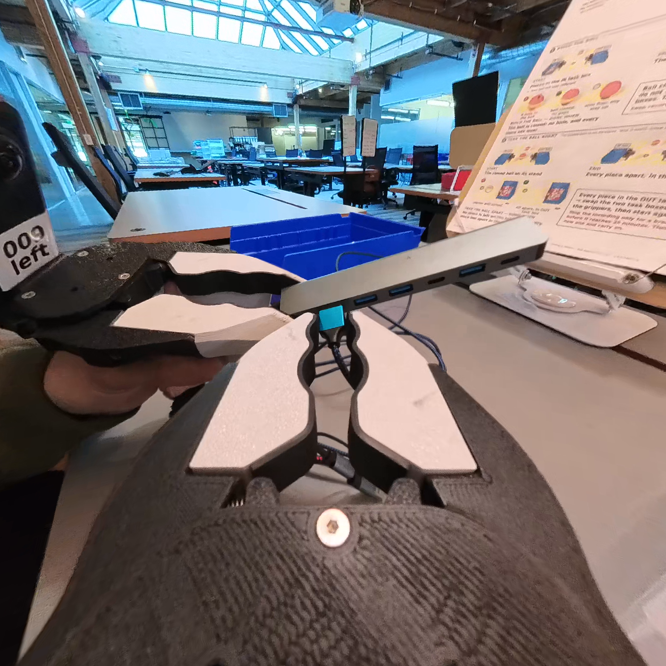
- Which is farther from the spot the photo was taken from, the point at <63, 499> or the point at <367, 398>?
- the point at <63, 499>
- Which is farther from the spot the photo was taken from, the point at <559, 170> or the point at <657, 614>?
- the point at <559, 170>
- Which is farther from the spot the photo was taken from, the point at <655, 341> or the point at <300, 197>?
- the point at <300, 197>
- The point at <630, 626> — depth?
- approx. 14.9 centimetres
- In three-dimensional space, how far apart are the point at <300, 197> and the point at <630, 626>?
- approx. 145.1 centimetres
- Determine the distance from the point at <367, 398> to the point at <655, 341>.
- approx. 52.2 centimetres
